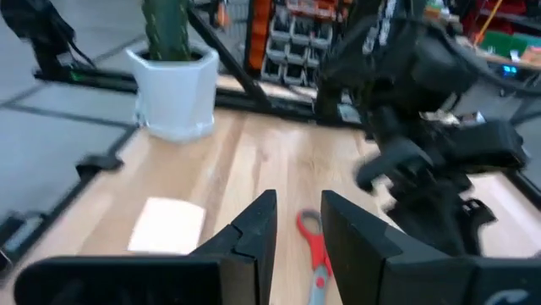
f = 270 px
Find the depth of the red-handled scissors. 318 mm
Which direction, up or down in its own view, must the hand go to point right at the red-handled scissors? down
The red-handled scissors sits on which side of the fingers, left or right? right
